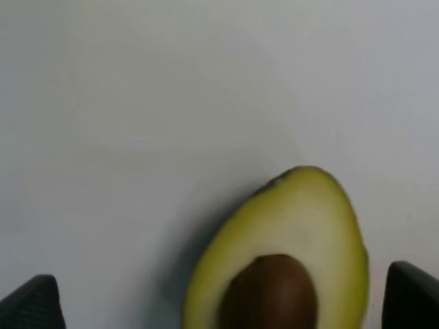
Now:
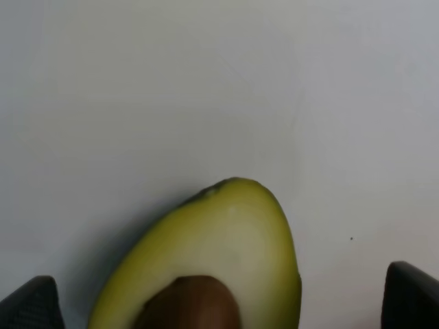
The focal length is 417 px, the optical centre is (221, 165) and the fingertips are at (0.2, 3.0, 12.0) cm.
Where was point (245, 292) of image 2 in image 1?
[318, 266]
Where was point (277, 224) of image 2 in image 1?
[341, 205]
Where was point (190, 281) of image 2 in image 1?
[268, 259]
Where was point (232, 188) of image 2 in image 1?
[298, 176]
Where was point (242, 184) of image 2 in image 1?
[306, 172]
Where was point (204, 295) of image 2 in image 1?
[282, 270]
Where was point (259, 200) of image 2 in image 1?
[323, 184]
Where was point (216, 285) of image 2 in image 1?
[291, 261]
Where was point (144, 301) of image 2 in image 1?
[230, 278]
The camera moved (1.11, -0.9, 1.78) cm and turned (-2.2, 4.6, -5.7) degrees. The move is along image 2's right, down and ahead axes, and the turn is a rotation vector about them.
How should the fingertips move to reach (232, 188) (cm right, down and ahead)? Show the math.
Same point in image 1: (298, 176)
Lens distortion: small
Without the rotation = (298, 176) rotated by (2.2, -4.6, 5.7) degrees = (263, 166)
Parallax in x = 263 - 232 = 31 px
Pixels from centre = 263 - 221 = 42 px
Depth = (focal length * move right - pixels from centre * move ahead) / parallax = (417 * 1.11 - 42 * 1.78) / 31 = (462.87 - 74.76) / 31 = 388.11 / 31 = 12.5 cm
Right of the camera = (x - centre x) * depth / focal length = (232 - 221) * 12.5 / 417 = 0.3 cm
Down from the camera = (y - centre y) * depth / focal length = (188 - 165) * 12.5 / 417 = 0.7 cm
From the fingertips = (right, down, depth) - fingertips = (0.3, 0.7, 12.5) - (0.2, 3.0, 12.0) = (0.1, -2.3, 0.5) cm
Would closing now pinch that exact spot? no
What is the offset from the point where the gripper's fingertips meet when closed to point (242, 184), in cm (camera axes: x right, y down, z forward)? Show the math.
Same point in image 1: (306, 172)
Lens distortion: small
Without the rotation = (306, 172) rotated by (2.2, -4.6, 5.7) degrees = (271, 163)
Parallax in x = 271 - 242 = 29 px
Pixels from centre = 271 - 221 = 50 px
Depth = (focal length * move right - pixels from centre * move ahead) / parallax = (417 * 1.11 - 50 * 1.78) / 29 = (462.87 - 89) / 29 = 373.87 / 29 = 12.9 cm
Right of the camera = (x - centre x) * depth / focal length = (242 - 221) * 12.9 / 417 = 0.6 cm
Down from the camera = (y - centre y) * depth / focal length = (184 - 165) * 12.9 / 417 = 0.6 cm
From the fingertips = (right, down, depth) - fingertips = (0.6, 0.6, 12.9) - (0.2, 3.0, 12.0) = (0.4, -2.4, 0.9) cm
Would closing now pinch that exact spot? no
